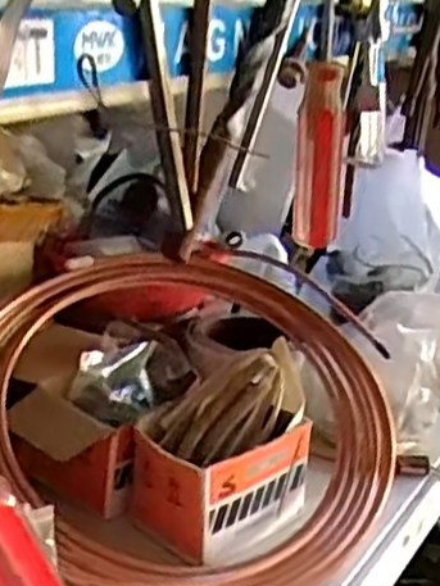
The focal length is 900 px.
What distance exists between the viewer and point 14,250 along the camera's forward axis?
0.788m

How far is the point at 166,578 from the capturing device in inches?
24.61

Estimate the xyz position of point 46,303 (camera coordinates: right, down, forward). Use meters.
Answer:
(-0.144, 0.010, 0.767)

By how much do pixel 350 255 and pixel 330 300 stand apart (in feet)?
0.637

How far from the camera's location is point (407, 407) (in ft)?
2.677

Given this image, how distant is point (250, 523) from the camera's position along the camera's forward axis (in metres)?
0.672

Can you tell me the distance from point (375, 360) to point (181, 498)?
0.247m

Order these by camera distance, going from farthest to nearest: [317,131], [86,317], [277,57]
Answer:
[86,317]
[317,131]
[277,57]

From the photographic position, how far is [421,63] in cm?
47.4

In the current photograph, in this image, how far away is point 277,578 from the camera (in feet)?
2.058

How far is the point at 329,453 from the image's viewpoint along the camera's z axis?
2.682ft

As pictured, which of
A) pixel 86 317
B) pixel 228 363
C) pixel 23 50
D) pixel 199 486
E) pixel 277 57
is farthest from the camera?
pixel 86 317

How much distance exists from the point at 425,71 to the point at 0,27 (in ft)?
1.008

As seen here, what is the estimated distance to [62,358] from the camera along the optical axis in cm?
81.5

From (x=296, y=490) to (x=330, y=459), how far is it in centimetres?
10.5

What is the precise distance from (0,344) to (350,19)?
442 millimetres

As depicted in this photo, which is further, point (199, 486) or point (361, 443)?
point (361, 443)

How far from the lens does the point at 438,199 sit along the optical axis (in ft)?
3.337

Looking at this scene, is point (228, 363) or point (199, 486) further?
point (228, 363)

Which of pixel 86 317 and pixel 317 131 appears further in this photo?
pixel 86 317

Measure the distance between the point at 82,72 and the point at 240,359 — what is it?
20.25 inches

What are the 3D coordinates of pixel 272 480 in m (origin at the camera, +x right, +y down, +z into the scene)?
(0.040, 0.144, 0.682)

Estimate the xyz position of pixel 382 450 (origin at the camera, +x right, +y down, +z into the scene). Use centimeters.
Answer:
(14.5, 14.1, 78.7)
